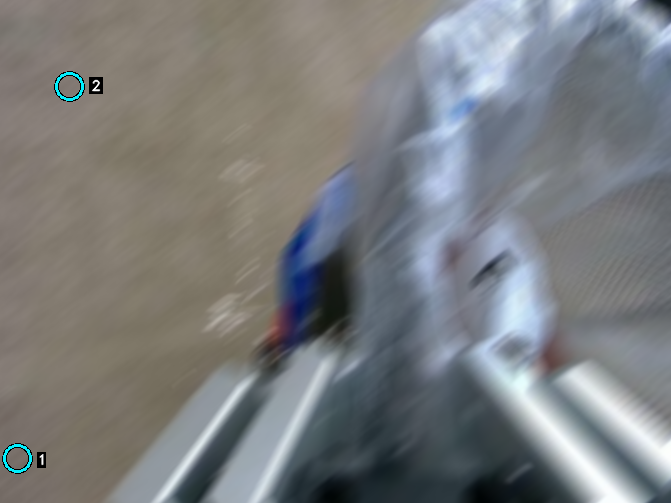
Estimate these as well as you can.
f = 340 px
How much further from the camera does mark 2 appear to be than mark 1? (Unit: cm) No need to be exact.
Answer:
14 cm
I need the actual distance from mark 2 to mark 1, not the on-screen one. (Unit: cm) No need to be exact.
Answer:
36 cm
